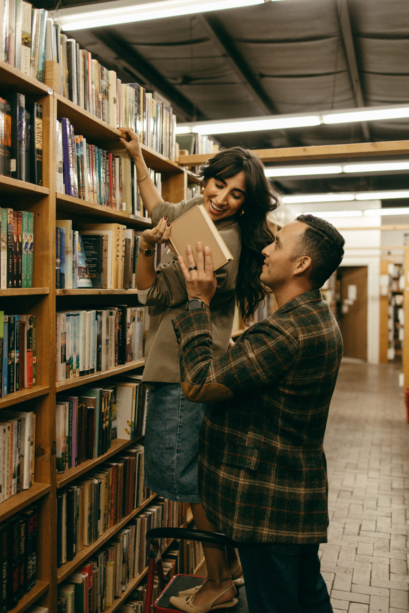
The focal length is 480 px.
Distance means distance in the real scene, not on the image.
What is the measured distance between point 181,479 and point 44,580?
0.53 meters

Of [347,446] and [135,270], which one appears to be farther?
[347,446]

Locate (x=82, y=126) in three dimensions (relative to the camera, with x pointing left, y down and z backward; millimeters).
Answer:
(449, -664, -1770)

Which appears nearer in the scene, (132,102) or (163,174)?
(132,102)

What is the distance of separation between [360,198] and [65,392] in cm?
775

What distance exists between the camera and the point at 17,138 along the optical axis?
139cm

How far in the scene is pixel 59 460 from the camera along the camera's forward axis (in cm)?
163

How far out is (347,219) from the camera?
11.1m

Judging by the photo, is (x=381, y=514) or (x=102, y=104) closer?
(x=102, y=104)

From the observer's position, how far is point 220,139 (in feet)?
25.8

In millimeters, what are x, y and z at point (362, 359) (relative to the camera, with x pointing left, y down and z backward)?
(-3777, 1262, -11477)

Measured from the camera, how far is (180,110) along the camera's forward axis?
6434 mm

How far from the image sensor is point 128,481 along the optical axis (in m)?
2.12

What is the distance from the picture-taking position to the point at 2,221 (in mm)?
1372

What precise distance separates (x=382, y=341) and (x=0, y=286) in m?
10.7

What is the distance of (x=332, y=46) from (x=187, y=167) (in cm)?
275

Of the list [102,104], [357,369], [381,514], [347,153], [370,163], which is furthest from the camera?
[357,369]

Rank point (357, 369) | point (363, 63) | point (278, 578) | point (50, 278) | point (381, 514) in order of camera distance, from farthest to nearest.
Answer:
point (357, 369) → point (363, 63) → point (381, 514) → point (50, 278) → point (278, 578)

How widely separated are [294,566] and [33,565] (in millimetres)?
852

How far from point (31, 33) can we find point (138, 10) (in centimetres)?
151

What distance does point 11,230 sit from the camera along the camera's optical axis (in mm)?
1413

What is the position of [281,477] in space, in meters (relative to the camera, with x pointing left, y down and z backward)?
(-0.18, 0.40, -1.13)

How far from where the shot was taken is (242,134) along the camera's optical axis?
754 centimetres
